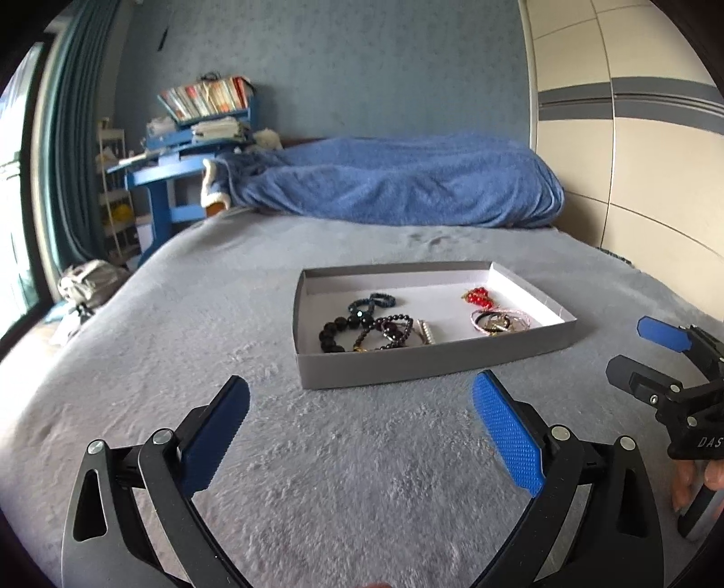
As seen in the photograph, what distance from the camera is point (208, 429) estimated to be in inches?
2.83

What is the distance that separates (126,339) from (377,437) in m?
0.300

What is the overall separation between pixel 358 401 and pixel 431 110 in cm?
183.9

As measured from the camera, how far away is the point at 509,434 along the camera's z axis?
0.077m

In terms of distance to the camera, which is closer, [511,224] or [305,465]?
[305,465]

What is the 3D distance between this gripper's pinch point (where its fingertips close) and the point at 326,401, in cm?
8.9

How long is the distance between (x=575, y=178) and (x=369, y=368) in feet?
6.009

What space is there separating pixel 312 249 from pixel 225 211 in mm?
473

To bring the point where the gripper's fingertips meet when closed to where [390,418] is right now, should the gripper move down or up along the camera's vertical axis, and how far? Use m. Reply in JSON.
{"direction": "down", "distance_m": 0.052}

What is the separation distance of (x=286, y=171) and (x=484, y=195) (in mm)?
717

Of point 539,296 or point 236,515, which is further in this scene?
point 539,296

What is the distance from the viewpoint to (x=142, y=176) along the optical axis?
106.3 cm

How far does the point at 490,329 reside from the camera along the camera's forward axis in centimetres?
27.9

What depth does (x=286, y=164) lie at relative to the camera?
1.085m

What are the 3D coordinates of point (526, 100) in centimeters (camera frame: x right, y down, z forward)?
(121.4, -146.4, 139.0)

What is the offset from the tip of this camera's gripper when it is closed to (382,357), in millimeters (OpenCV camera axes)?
(15, 8, 74)

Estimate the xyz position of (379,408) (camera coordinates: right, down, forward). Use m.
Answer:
(0.013, 0.082, 0.198)

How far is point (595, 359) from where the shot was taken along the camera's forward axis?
23.0 cm

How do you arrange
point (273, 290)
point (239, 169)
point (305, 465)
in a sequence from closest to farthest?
1. point (305, 465)
2. point (273, 290)
3. point (239, 169)

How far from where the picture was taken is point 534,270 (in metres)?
0.491

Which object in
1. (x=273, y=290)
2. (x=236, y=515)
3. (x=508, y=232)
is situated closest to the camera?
(x=236, y=515)

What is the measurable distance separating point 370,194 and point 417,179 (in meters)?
0.184

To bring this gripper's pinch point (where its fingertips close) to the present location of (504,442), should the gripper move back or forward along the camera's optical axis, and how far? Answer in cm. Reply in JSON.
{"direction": "back", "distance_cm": 5.2}

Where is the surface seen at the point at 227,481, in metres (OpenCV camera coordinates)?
(-0.084, 0.113, 0.132)

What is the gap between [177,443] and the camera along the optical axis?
61mm

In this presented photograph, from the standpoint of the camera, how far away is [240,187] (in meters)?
0.856
